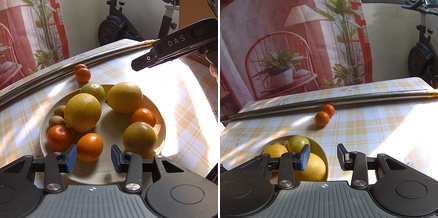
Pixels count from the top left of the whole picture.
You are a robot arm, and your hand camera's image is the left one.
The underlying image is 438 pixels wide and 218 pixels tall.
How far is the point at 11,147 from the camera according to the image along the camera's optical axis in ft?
0.650

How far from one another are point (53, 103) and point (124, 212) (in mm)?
285

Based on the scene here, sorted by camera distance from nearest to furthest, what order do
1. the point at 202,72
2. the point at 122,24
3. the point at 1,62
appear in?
the point at 202,72
the point at 1,62
the point at 122,24

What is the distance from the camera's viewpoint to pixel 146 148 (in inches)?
6.06

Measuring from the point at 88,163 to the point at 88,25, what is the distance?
1.569m

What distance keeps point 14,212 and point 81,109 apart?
0.161 meters

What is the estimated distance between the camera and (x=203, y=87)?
0.308 metres

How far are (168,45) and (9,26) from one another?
764 mm

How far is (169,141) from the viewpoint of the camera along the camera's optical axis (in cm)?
20.1

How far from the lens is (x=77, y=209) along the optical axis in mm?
43

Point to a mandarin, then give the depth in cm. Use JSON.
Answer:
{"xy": [89, 147], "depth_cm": 14.4}

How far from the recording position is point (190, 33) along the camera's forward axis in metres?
0.097

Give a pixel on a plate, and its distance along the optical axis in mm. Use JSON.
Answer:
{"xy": [161, 119], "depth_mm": 201}

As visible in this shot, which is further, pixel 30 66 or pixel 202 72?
pixel 30 66

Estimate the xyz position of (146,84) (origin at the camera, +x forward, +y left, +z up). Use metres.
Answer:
(0.321, -0.093, 0.061)

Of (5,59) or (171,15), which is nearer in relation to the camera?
(5,59)

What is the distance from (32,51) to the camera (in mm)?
689

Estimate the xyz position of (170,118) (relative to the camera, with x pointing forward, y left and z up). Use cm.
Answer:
(23.6, -11.6, -1.7)

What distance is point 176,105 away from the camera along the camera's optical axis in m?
0.261
